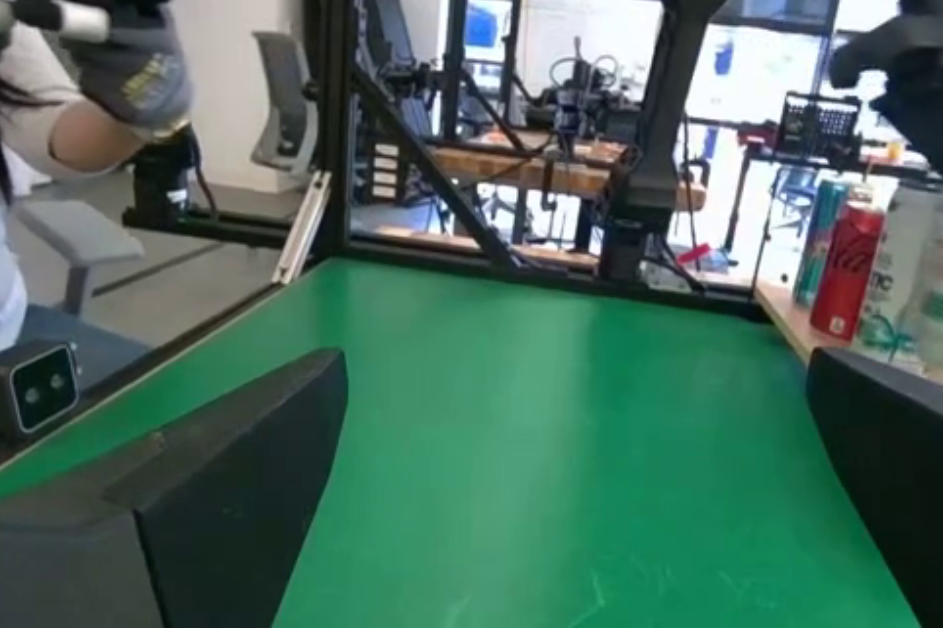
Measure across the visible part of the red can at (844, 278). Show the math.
Real size ≈ 12.3 cm
Edges: (830, 334), (865, 204)
Size in the image = √((865 - 830)² + (334 - 204)²) = 135 px
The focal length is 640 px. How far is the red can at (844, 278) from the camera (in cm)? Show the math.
Depth = focal length · real size / size in the image = 640 · 12.3 / 135 = 58.3 cm
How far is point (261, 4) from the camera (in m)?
3.417
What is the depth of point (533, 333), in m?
0.680
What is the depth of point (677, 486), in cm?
43.9
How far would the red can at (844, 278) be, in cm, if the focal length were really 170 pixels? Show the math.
Depth = focal length · real size / size in the image = 170 · 12.3 / 135 = 15.5 cm
